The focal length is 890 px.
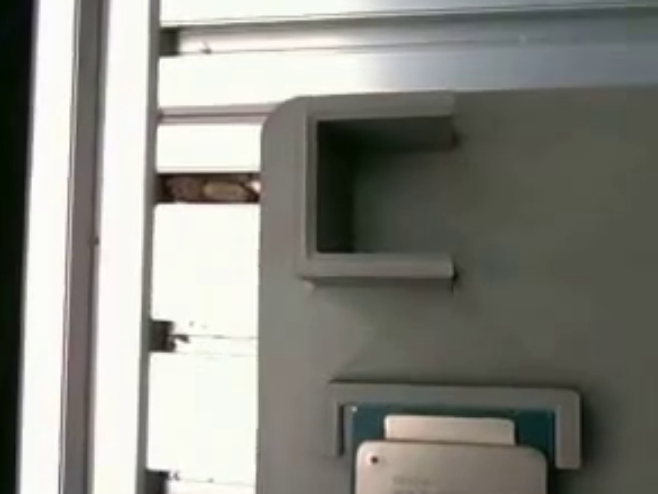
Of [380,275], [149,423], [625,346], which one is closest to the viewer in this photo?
[380,275]

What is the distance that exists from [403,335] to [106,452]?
84mm

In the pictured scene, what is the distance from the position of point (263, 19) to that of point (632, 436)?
13.6 centimetres

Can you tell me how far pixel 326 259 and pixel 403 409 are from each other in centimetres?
4.7

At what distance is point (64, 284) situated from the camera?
0.234m

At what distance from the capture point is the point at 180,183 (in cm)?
23.7

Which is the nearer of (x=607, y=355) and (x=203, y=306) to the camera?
(x=607, y=355)

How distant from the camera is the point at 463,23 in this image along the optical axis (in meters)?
0.229

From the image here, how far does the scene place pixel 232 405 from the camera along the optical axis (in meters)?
0.228

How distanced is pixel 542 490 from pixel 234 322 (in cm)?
8.4

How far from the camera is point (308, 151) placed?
188mm

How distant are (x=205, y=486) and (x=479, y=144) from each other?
0.111 m

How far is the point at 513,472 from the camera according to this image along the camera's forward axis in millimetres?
203

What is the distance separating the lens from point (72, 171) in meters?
0.235

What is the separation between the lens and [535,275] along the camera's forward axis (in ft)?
0.705

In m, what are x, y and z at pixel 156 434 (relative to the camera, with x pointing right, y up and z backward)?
(-0.046, -0.049, -0.231)

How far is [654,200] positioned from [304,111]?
0.279ft

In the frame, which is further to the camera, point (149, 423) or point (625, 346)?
point (149, 423)

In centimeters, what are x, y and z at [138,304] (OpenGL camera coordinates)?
(-5.0, -1.5, -23.1)

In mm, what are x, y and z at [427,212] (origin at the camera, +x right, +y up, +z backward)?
(23, 8, -220)

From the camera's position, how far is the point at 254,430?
8.94 inches

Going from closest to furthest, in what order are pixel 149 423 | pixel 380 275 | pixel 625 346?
pixel 380 275, pixel 625 346, pixel 149 423
